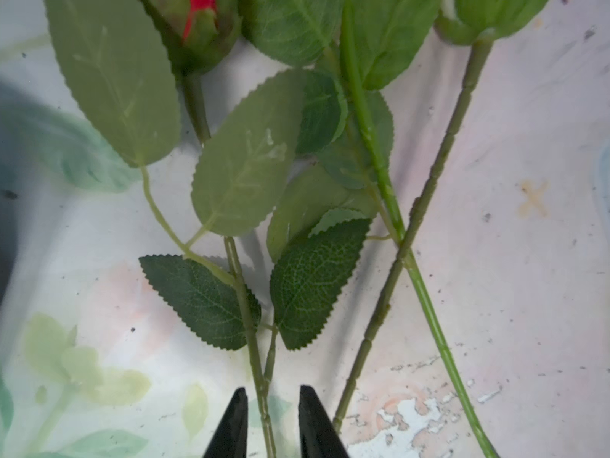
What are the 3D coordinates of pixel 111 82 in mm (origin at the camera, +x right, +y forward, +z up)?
(-56, 69, 39)

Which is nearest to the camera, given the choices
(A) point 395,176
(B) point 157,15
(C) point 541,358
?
(B) point 157,15

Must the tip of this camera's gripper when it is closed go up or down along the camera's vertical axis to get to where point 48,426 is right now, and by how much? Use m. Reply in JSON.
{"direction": "down", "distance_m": 0.024}

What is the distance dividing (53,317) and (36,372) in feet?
0.078

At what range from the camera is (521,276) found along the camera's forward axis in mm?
158

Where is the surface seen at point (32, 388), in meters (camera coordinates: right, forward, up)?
(-0.117, 0.092, -0.063)

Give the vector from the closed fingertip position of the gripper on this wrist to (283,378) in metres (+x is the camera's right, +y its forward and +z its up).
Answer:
(0.001, 0.031, -0.013)

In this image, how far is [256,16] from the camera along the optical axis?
0.107 meters

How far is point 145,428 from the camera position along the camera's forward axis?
10.5 cm

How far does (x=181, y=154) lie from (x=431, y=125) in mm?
120

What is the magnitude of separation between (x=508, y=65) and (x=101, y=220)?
20.5cm

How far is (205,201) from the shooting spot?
7.9 cm

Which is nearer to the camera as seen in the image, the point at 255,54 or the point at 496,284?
the point at 255,54

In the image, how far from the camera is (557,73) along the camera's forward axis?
15.6cm

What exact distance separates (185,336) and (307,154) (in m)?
0.096

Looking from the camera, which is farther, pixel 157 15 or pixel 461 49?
pixel 461 49

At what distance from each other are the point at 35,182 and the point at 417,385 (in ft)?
0.660

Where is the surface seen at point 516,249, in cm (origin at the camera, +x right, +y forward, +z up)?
(11.4, 15.6, -1.1)

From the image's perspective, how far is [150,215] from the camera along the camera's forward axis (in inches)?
4.05

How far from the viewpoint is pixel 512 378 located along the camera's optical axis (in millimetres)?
160

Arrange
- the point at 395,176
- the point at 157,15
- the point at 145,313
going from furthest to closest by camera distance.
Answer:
the point at 395,176
the point at 145,313
the point at 157,15

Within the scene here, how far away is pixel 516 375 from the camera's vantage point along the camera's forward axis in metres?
0.161

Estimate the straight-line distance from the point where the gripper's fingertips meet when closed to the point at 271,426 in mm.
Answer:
48

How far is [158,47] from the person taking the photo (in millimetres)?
66

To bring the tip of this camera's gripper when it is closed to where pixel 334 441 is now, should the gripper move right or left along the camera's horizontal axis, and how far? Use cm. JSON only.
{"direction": "right", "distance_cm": 1.9}

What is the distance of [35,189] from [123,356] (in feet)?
0.243

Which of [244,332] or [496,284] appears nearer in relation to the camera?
[244,332]
